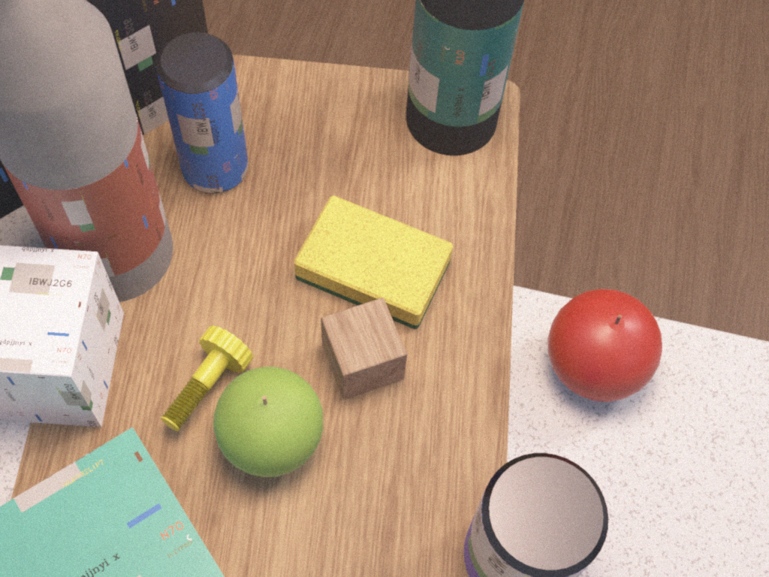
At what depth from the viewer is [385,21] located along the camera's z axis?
1799 mm

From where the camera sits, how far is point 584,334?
0.701m

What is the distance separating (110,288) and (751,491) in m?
0.468

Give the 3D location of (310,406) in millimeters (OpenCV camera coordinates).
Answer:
(-48, 77, 683)

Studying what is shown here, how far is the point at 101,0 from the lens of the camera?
0.704 m

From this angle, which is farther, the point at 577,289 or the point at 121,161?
the point at 577,289

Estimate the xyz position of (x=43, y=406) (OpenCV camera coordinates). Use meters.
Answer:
(-0.228, 0.079, 0.699)

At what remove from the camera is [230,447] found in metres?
0.674

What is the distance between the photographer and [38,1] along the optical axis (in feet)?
1.776

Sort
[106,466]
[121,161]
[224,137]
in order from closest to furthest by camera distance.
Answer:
[121,161] → [106,466] → [224,137]

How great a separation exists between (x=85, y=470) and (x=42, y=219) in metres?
0.168

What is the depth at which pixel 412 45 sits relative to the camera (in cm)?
77.6

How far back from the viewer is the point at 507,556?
0.590 metres

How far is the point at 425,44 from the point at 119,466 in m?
0.362

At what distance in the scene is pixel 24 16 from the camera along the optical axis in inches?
21.23

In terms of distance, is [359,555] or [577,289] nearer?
[359,555]

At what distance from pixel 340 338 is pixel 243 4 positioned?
4.028 feet
